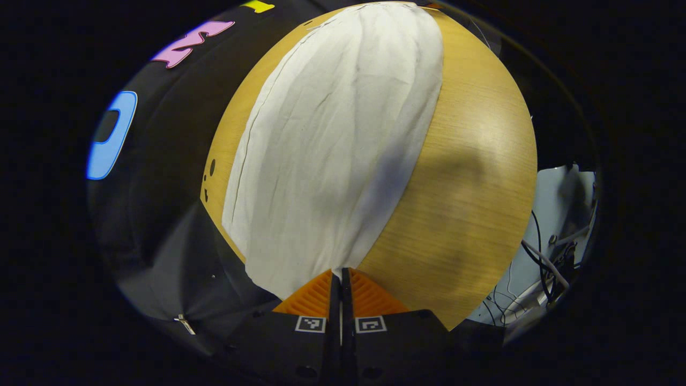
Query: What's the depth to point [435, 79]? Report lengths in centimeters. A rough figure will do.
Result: 10 centimeters
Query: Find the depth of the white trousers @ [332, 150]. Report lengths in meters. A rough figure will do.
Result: 0.16 meters
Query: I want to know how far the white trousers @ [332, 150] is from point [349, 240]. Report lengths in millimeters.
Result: 98 millimeters
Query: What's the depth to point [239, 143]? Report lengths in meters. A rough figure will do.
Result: 0.30 meters
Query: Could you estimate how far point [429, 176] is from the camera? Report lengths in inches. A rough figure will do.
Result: 4 inches
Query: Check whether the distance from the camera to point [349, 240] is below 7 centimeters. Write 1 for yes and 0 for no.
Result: 0
